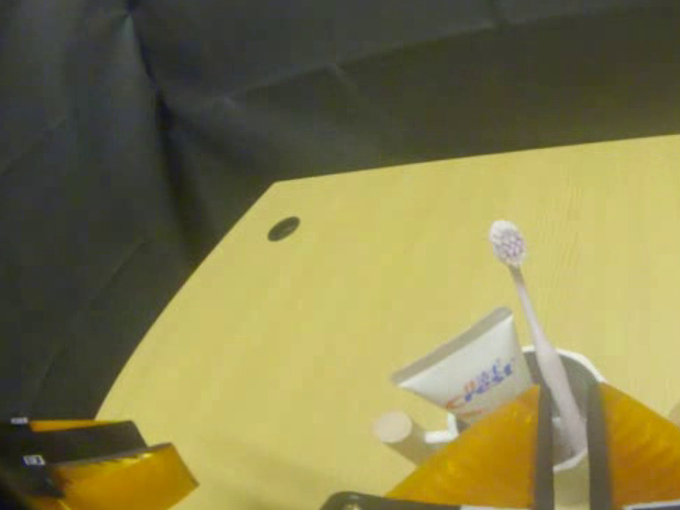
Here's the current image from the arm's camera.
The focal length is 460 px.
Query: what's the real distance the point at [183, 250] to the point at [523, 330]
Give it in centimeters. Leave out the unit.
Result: 74.7
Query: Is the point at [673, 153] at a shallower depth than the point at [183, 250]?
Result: yes
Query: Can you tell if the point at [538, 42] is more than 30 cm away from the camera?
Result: yes
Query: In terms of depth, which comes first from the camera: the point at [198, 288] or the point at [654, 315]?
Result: point at [654, 315]
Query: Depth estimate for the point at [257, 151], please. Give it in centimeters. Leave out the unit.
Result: 80.4
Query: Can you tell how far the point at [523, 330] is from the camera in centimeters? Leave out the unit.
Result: 32.6
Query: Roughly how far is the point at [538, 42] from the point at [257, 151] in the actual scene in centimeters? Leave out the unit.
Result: 53.1
